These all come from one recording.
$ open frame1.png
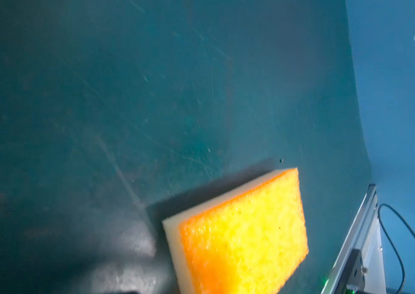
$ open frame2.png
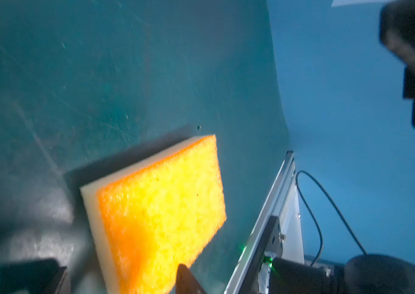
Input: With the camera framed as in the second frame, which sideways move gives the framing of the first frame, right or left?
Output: left
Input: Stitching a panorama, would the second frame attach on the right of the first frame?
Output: yes
